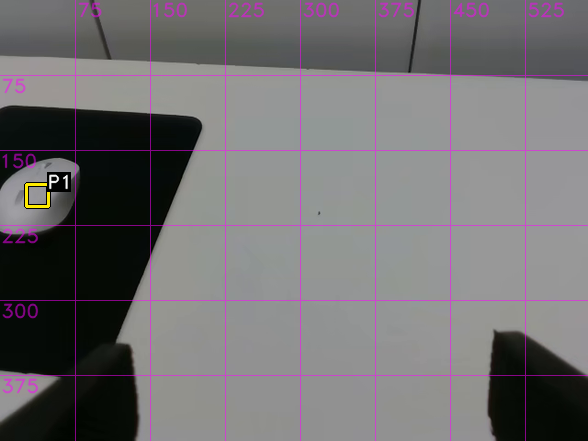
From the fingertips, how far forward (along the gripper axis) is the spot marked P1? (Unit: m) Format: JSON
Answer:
{"value_m": 0.377}
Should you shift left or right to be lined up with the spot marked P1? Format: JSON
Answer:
{"value": "left"}
